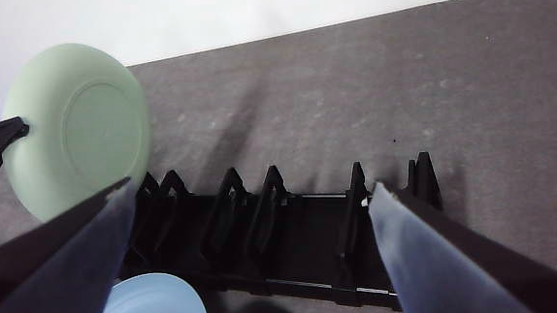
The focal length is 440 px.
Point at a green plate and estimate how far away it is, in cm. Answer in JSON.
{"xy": [82, 126], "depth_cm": 42.6}
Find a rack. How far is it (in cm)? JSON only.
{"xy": [295, 237], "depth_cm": 48.0}
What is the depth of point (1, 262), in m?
0.08
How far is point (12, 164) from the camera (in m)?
0.38
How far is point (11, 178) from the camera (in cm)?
38.5
